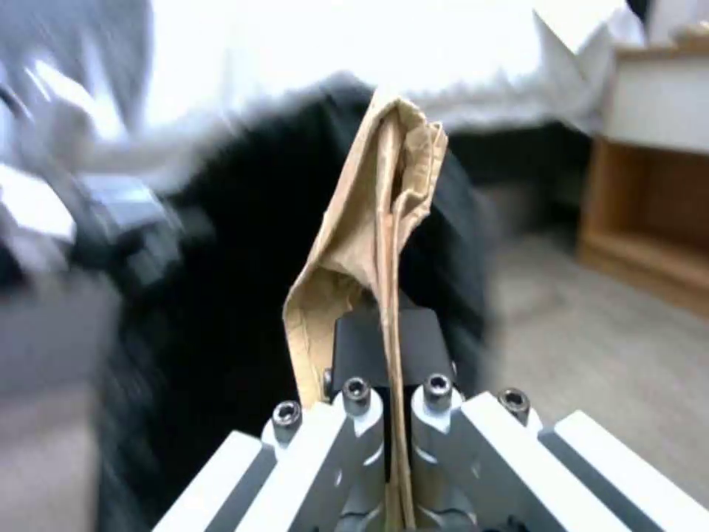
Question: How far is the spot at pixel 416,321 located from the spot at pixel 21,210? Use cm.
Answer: 24.2 cm

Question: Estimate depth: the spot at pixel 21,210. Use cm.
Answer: 21.5 cm

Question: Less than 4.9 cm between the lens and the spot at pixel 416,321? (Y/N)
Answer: N

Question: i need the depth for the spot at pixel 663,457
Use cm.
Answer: 51.0 cm

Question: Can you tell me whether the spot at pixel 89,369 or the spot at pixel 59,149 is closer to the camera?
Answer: The spot at pixel 59,149

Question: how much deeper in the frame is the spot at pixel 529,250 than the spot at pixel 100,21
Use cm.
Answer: 69.3 cm

